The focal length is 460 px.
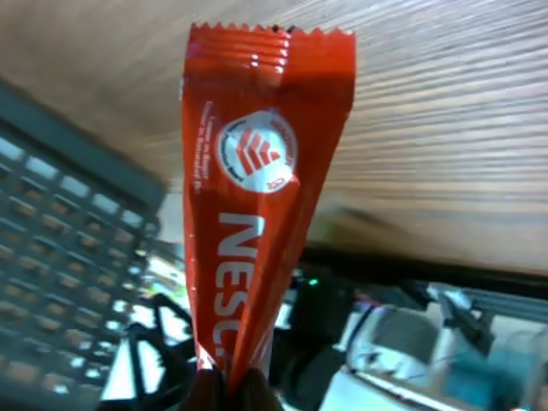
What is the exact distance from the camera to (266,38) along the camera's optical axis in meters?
0.09

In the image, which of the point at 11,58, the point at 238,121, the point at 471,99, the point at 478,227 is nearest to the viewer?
the point at 238,121

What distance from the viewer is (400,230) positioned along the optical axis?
36.1cm

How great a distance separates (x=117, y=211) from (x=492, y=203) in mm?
354

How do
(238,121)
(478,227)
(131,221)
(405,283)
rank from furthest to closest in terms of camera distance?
(131,221)
(405,283)
(478,227)
(238,121)

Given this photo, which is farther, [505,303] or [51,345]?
[51,345]

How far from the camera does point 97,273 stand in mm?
453

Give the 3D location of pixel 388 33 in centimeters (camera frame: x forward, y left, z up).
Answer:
(18.7, -4.4, 6.8)

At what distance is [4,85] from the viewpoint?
16.10 inches

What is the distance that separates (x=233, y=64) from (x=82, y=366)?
432 mm

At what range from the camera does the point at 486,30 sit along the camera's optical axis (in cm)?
17.0

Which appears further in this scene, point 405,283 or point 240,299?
point 405,283

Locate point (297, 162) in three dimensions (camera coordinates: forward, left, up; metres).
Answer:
(0.086, -0.004, 0.008)

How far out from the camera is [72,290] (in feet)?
1.43

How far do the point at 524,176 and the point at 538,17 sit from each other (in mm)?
101

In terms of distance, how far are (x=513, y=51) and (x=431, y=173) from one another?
0.10 metres

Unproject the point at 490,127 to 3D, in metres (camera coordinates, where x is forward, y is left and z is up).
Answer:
(0.215, -0.097, 0.035)

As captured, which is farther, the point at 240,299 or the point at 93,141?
the point at 93,141

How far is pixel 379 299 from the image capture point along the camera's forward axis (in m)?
0.46

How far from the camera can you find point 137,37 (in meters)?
0.26

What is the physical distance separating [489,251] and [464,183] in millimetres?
91

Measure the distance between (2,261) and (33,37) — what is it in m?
0.21

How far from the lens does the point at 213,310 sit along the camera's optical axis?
88mm
